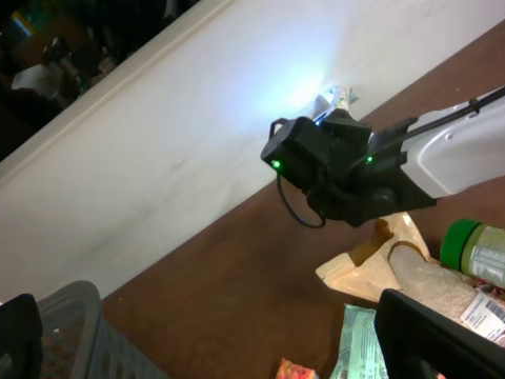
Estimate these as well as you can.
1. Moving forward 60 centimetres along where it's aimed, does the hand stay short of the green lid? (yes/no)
No.
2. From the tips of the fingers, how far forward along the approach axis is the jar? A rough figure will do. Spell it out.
Twenty-three centimetres.
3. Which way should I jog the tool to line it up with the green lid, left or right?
Right.
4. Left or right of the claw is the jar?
Right.
